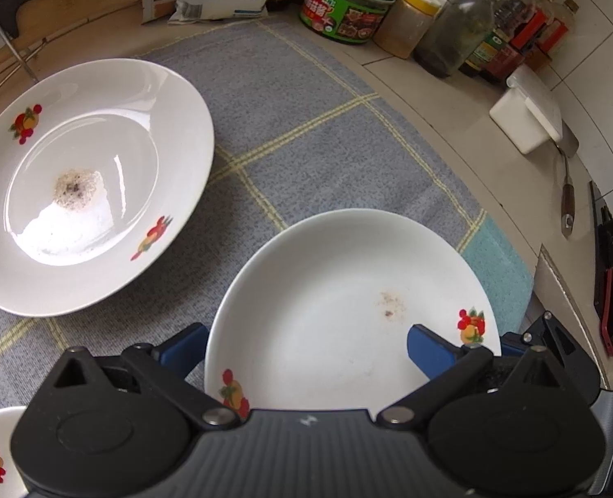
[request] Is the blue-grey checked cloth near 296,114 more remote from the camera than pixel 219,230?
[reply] yes
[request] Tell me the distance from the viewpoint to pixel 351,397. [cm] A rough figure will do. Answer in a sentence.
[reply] Measured from the camera, pixel 351,397 is 16 cm away.
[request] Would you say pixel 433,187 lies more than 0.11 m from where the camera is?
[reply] yes
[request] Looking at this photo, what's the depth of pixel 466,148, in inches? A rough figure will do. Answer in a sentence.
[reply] The z-distance from the camera to pixel 466,148 is 12 in.
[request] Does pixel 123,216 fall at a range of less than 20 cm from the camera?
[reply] yes
